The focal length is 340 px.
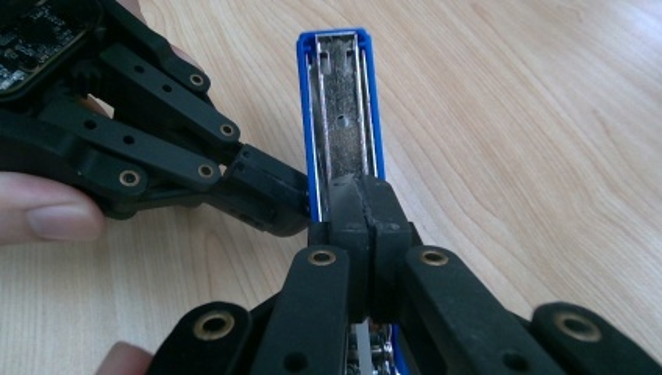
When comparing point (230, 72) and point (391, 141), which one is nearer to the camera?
point (391, 141)

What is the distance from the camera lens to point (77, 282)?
0.503 ft

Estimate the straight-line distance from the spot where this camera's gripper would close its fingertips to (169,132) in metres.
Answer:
0.072

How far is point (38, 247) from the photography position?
0.162 m

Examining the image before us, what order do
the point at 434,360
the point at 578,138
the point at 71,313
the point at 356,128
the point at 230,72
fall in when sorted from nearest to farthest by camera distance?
the point at 434,360 < the point at 356,128 < the point at 71,313 < the point at 578,138 < the point at 230,72

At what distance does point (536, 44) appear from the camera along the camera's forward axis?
228 millimetres

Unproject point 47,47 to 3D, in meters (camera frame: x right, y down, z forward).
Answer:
(-0.076, -0.038, 0.091)

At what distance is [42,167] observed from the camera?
0.289ft

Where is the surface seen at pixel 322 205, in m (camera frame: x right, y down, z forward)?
(-0.003, 0.006, 0.117)

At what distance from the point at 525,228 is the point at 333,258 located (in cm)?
13.1

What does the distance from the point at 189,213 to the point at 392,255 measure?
12.5cm

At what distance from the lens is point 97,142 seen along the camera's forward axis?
0.094m

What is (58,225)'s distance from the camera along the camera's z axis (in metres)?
0.092

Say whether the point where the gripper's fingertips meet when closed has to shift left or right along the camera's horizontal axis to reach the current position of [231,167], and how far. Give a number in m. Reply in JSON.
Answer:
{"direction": "left", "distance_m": 0.043}

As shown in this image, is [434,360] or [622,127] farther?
[622,127]

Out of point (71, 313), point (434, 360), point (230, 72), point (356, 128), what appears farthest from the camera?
point (230, 72)

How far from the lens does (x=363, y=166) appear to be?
0.108 meters

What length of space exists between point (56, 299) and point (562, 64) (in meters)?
0.308

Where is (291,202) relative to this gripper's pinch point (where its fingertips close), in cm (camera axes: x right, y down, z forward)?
(-2.3, -0.1, 0.8)

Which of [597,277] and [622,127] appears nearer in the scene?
[597,277]

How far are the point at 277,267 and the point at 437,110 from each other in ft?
0.421

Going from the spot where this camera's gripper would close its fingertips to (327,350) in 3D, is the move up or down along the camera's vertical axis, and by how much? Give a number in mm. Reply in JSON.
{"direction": "down", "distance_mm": 17}

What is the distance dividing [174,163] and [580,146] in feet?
0.667

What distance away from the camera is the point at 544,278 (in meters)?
0.150

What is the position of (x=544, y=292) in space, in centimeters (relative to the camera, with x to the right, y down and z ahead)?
(9.3, 4.6, 14.7)

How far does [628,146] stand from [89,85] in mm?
253

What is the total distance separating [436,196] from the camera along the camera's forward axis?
0.563 feet
